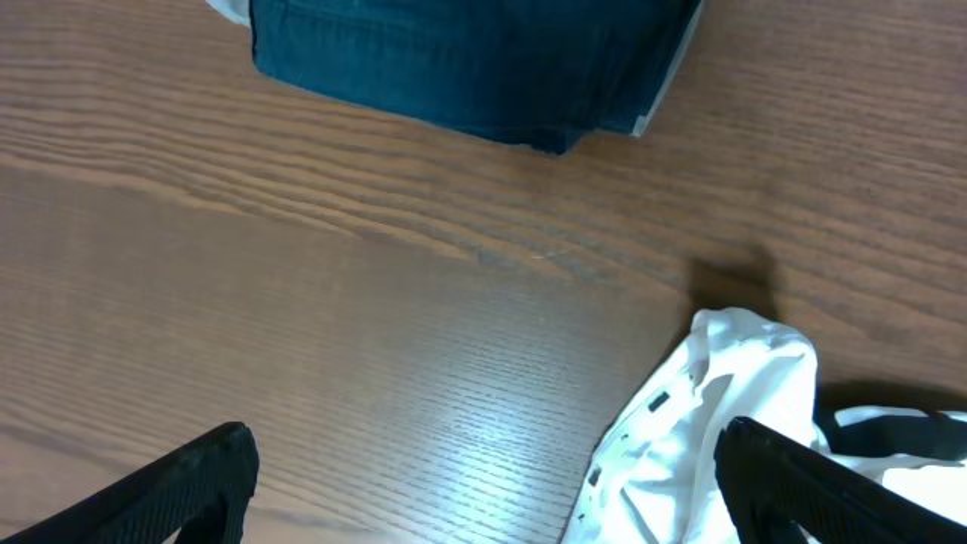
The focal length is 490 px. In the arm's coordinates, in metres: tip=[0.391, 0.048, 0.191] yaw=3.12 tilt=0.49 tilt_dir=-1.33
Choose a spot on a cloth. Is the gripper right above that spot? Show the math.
Cloth: pixel (736, 372)
Where the gripper would land: (532, 335)
Offset right in the image ≈ 0.100 m
Offset up in the image ≈ -0.011 m
Image right, in the arm's axes = (cos(yaw), sin(yaw)) = (cos(3.12), sin(3.12)) = (-1.000, 0.022)
Image up, in the arm's axes = (-sin(yaw), cos(yaw)) = (-0.022, -1.000)
Move = offset right · image right + offset up · image up = 0.100 · (-1.000, 0.022) + (-0.011) · (-0.022, -1.000) = (-0.100, 0.013) m
Target = tip + move = (0.391, 0.048) + (-0.100, 0.013) = (0.291, 0.061) m
Length of the move = √((-0.100)² + 0.013²) = 0.101 m
Lined up (within 0.02 m)? 0.101 ≥ 0.02, so no
